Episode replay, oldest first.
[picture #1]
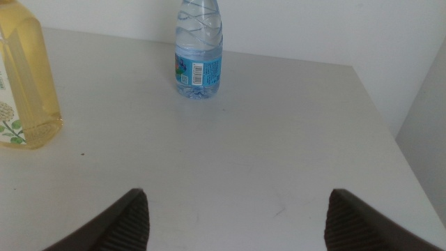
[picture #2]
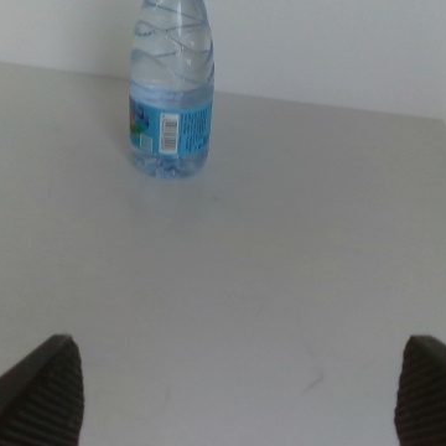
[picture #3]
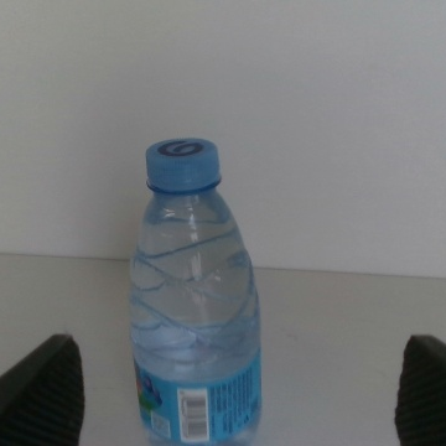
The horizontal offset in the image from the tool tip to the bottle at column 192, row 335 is 15 mm left.
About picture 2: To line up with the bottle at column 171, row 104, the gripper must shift left.
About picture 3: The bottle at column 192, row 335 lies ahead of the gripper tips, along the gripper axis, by 117 mm.
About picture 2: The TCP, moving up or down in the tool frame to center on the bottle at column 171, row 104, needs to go 14 mm up.
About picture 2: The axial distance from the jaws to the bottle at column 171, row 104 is 311 mm.
